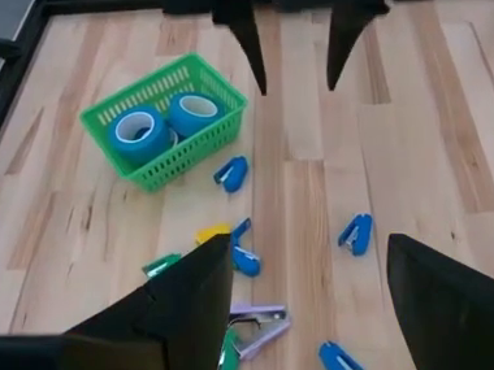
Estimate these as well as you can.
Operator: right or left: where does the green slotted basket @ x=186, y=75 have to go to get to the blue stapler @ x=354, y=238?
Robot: Right.
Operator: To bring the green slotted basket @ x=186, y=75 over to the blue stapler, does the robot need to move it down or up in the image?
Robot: Down.
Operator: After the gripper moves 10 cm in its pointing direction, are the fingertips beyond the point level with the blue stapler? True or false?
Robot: False.
